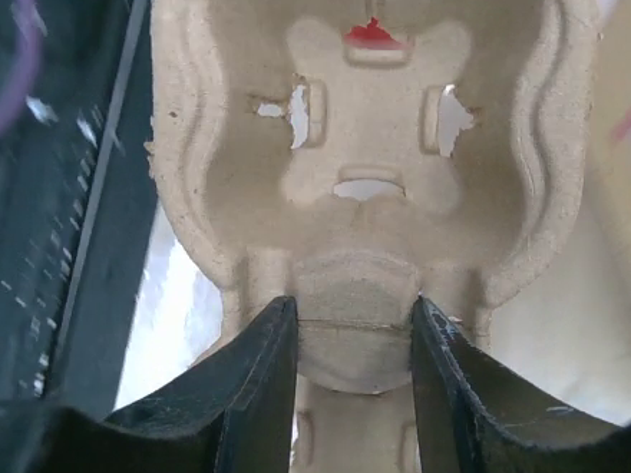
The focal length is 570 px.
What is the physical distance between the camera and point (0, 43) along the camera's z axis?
13.16 inches

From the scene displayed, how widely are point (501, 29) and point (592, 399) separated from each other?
27.4 centimetres

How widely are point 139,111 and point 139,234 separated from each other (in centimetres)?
7.4

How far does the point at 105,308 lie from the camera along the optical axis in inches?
13.28

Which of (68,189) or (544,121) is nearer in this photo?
(544,121)

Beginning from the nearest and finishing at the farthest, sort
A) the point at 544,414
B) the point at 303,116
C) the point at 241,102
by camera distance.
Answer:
the point at 544,414 → the point at 241,102 → the point at 303,116

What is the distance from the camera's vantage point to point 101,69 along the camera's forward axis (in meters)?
0.339

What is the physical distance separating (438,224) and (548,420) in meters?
0.091

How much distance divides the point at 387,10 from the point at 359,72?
0.065 ft

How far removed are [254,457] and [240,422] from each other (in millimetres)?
12

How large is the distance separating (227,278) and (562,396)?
0.883ft

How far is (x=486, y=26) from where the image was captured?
144 mm

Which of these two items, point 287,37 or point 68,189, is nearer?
point 287,37

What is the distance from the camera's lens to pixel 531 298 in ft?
1.097

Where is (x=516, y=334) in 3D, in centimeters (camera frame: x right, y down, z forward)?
(12.2, 6.0, 33.3)

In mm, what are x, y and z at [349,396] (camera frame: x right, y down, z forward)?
(10, 45, 157)

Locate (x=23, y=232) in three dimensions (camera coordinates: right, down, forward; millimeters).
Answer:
(-165, -2, 333)

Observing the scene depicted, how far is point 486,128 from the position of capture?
0.467 feet

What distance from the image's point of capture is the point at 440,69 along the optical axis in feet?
0.530

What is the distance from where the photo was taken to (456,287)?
140mm

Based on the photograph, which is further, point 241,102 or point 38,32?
point 38,32

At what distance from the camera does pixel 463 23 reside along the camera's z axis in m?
0.150

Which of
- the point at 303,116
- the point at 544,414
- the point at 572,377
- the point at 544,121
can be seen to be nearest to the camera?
the point at 544,414
